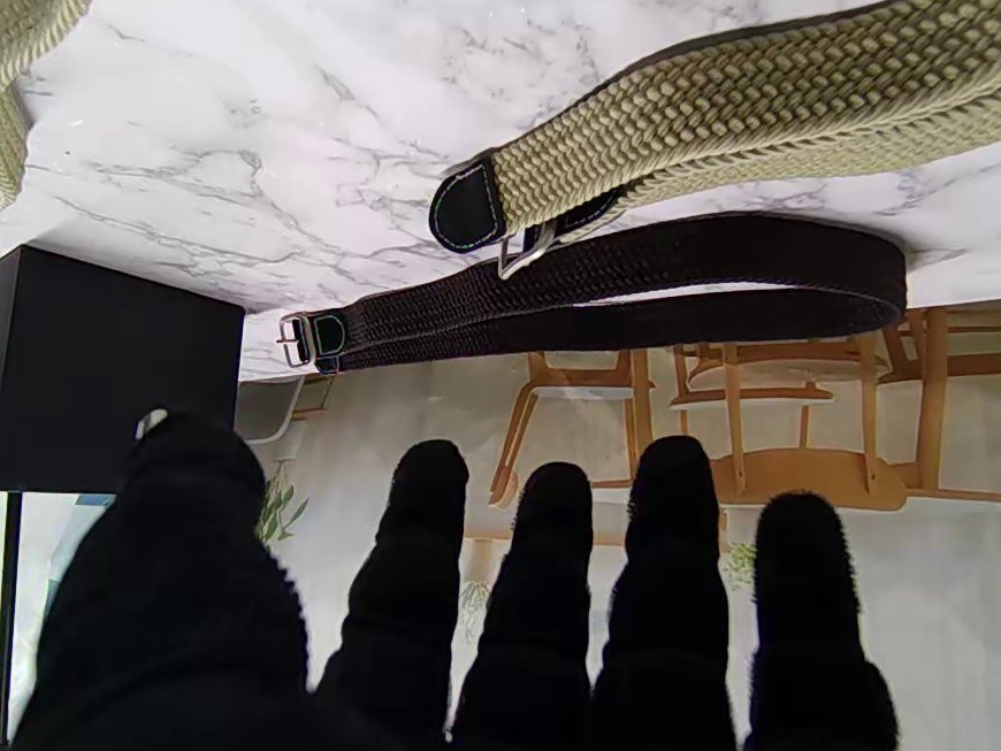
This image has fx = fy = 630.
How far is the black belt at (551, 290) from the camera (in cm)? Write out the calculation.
Actual size ≈ 34.3 cm
Edge pixels: (349, 305), (904, 266)
Size in pixels = √((904 − 349)² + (305 − 266)²) = 556 px
Distance from the camera = focal length × actual size / size in pixels = 630 × 34.3 / 556 = 38.9 cm
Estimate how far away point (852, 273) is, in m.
0.299
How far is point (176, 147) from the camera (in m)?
0.256
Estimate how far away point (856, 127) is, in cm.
18.2
